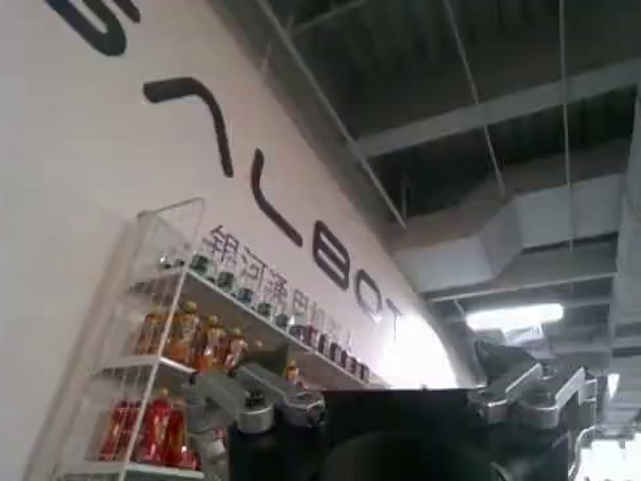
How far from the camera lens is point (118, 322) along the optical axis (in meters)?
1.103

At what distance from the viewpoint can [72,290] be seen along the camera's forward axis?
3.418ft

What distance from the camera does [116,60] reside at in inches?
52.55

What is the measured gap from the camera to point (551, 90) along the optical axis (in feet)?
6.593

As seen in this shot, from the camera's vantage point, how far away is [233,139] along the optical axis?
171.8 centimetres

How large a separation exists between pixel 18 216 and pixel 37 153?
17.1cm

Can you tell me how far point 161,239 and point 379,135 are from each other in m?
1.509

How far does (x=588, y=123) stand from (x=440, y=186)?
0.974m

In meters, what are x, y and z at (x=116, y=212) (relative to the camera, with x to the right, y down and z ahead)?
(-0.559, -0.077, 1.198)

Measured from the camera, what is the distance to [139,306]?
1.138 metres

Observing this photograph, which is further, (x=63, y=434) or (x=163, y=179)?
(x=163, y=179)

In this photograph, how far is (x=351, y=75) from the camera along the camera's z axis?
2.556 meters

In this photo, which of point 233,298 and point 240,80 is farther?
point 240,80

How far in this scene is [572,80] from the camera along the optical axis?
6.402ft

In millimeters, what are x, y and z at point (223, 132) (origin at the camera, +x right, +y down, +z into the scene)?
(-375, -421, 1682)

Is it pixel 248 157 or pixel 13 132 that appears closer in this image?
pixel 13 132

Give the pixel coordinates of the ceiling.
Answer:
[529,132]

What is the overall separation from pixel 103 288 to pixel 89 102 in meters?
0.525
